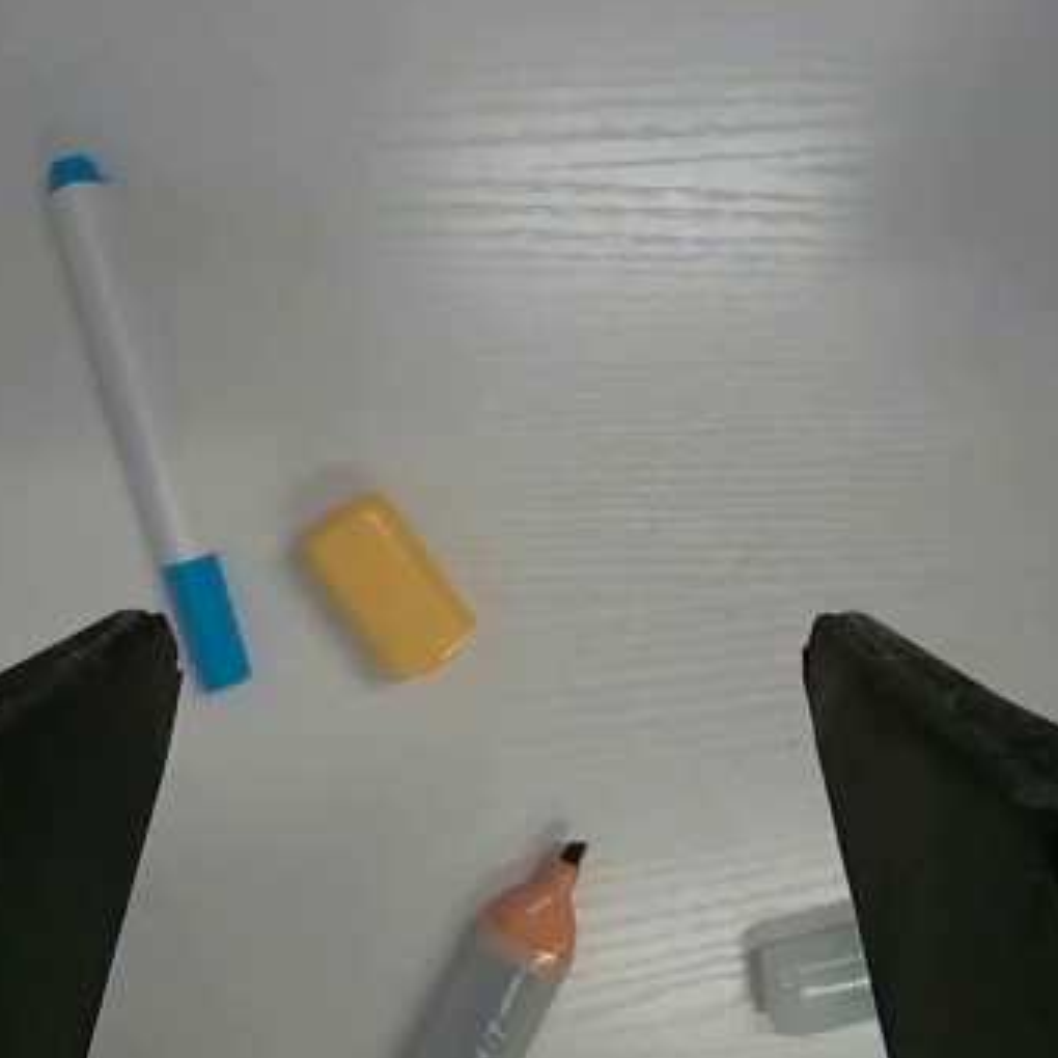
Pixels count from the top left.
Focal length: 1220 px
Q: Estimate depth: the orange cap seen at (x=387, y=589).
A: Seen from the camera, the orange cap seen at (x=387, y=589) lies at a depth of 10.6 in.
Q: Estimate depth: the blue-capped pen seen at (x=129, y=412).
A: Seen from the camera, the blue-capped pen seen at (x=129, y=412) lies at a depth of 10.6 in.
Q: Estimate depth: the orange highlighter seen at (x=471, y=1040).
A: Seen from the camera, the orange highlighter seen at (x=471, y=1040) lies at a depth of 11.2 in.
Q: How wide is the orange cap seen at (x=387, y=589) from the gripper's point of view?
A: The width of the orange cap seen at (x=387, y=589) is 0.9 in.
